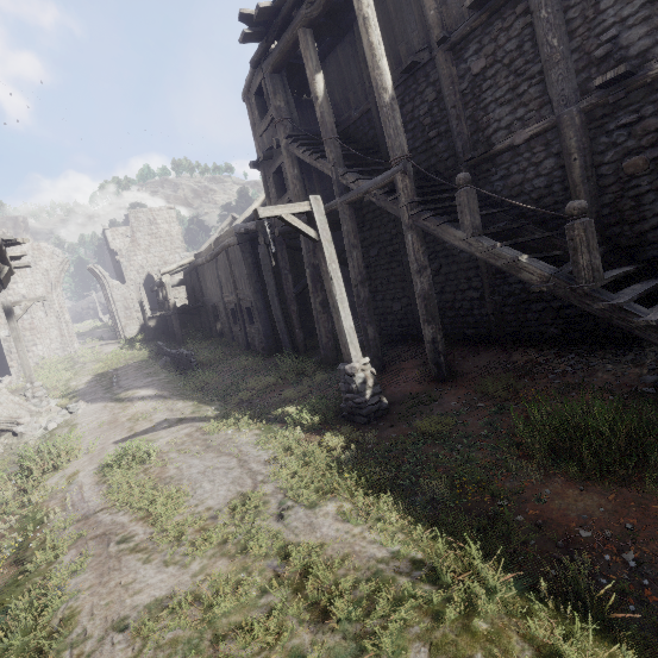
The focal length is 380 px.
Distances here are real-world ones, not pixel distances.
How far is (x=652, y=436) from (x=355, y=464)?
13.2 feet

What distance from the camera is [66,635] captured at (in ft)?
13.6

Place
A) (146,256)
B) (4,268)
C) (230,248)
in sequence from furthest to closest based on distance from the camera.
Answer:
(146,256) → (230,248) → (4,268)

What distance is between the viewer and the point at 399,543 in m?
4.41

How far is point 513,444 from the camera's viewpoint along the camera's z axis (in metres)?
5.70

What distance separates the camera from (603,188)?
7543 mm

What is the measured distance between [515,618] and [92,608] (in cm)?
455

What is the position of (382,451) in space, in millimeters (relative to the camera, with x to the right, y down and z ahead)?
(894, 2078, 6590)

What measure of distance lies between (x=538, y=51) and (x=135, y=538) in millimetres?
11508

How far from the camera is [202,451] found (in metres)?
8.18

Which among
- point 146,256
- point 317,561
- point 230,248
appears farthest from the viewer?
point 146,256

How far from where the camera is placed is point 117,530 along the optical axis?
5.91 meters

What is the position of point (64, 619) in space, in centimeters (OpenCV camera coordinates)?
(-309, 338, 439)

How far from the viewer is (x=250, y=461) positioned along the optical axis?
7.18 m

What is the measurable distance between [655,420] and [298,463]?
17.1ft

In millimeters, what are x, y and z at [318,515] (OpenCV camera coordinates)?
(-157, 2497, 5171)

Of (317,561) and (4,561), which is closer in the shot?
(317,561)

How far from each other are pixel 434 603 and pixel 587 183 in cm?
785

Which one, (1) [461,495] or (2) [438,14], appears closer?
(1) [461,495]

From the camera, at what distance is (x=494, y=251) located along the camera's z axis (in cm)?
734

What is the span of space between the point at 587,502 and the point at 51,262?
3669cm

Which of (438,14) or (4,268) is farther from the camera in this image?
(4,268)

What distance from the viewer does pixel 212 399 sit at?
39.5ft
